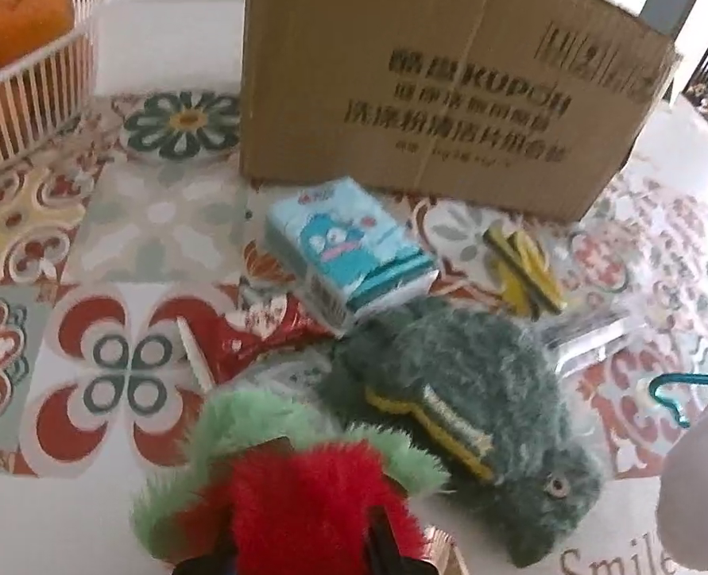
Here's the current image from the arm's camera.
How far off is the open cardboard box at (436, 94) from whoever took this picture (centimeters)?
About 24.0 centimetres.
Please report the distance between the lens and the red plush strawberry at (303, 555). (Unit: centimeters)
About 8.9 centimetres.
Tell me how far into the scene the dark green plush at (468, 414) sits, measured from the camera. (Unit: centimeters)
About 17.7 centimetres.
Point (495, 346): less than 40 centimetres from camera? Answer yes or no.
Yes.
